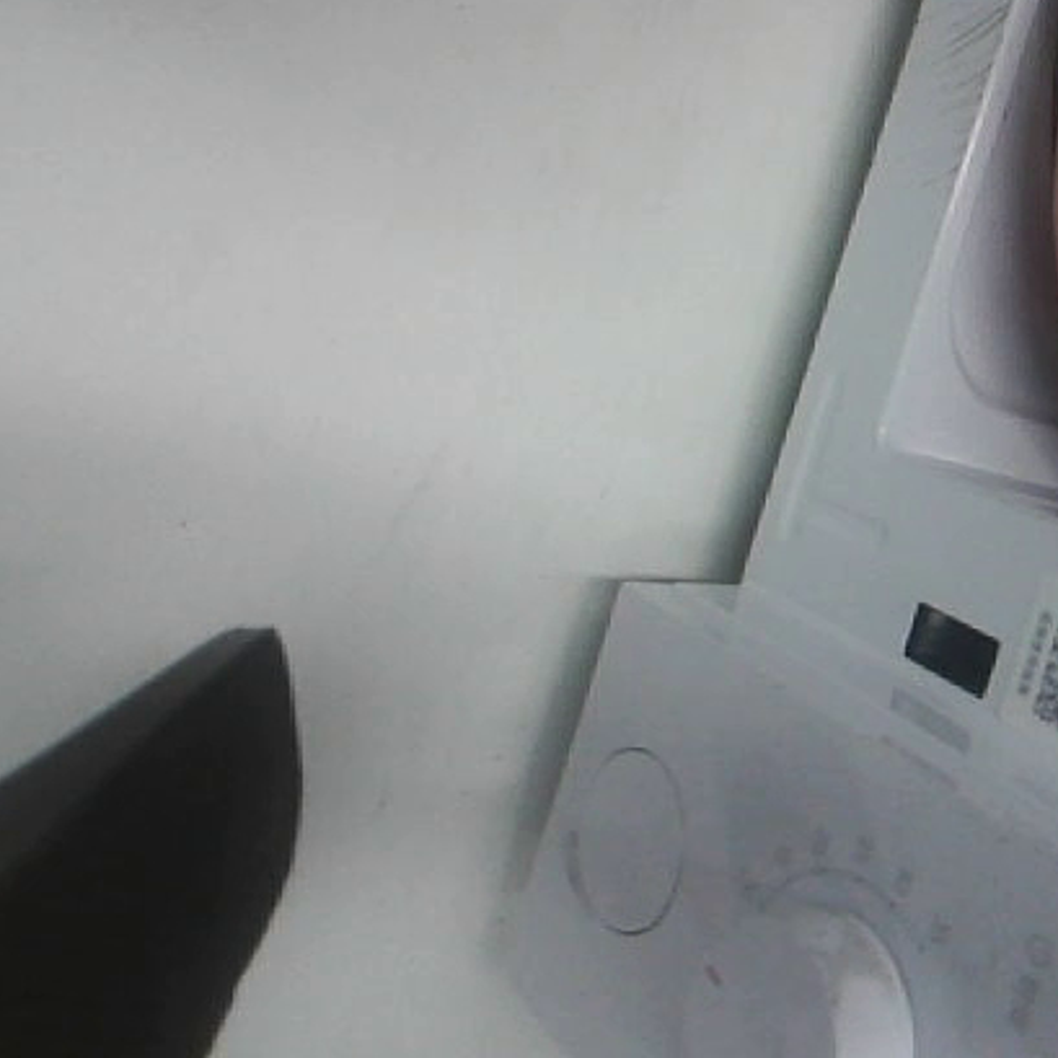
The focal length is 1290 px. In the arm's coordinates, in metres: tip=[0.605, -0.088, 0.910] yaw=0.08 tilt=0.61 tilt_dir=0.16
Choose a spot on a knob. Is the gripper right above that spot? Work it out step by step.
Knob: at (834, 986)
Spot straight below the gripper: (246, 348)
Gap right in the picture: about 0.054 m
Gap up in the picture: about -0.092 m
Picture right, in the arm's axes = (cos(yaw), sin(yaw)) = (cos(0.08), sin(0.08)) = (0.997, 0.080)
Picture up, in the arm's axes = (-sin(yaw), cos(yaw)) = (-0.080, 0.997)
Move = gap right * picture right + gap up * picture up = 0.054 * (0.997, 0.080) + (-0.092) * (-0.080, 0.997) = (0.061, -0.087) m
Target = tip + move = (0.605, -0.088) + (0.061, -0.087) = (0.666, -0.175) m
Distance to move = sqrt(0.061^2 + (-0.087)^2) = 0.106 m
Lined up (within 0.02 m)? 0.106 >= 0.02, so no
